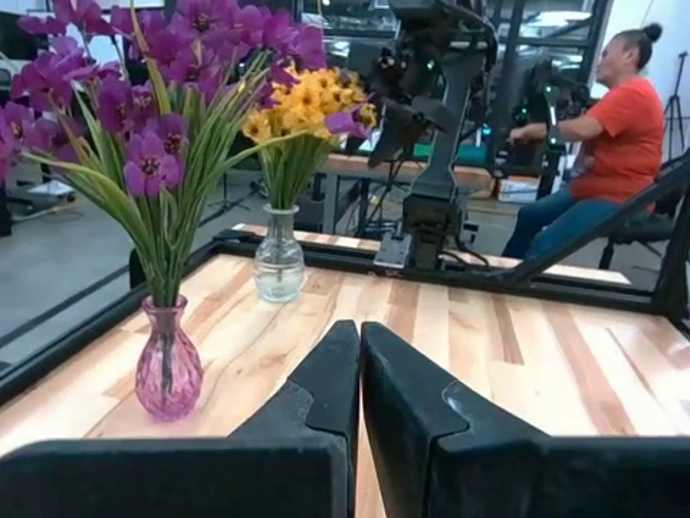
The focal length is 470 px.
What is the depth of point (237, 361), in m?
0.520
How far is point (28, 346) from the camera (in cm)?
201.7
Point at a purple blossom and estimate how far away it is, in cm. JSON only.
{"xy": [153, 166], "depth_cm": 23.8}
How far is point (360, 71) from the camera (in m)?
0.540
